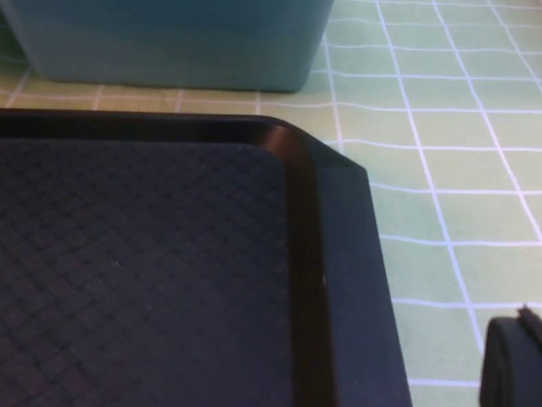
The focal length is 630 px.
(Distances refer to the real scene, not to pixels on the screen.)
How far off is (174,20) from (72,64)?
0.069 meters

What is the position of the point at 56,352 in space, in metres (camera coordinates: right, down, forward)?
(-0.076, 0.053, 0.234)

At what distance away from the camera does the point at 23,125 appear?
32.1cm

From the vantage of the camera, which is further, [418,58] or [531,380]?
[418,58]

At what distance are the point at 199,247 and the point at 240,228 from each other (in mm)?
20

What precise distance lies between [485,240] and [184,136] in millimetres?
157

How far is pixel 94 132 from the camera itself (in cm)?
32.2

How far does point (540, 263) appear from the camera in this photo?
28.7 cm

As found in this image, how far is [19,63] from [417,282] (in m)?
0.265

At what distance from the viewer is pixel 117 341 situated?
237 millimetres

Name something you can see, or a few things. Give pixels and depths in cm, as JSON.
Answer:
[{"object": "green table", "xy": [536, 212], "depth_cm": 31.3}]

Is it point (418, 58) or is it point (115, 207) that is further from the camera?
point (418, 58)

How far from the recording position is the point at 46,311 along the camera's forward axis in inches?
9.76

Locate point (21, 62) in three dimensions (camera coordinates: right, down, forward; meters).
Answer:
(-0.147, -0.083, 0.385)

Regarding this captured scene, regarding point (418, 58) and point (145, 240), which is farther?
point (418, 58)

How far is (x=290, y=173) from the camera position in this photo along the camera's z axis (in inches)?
11.91

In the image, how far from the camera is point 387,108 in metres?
0.374

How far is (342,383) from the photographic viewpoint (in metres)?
0.203
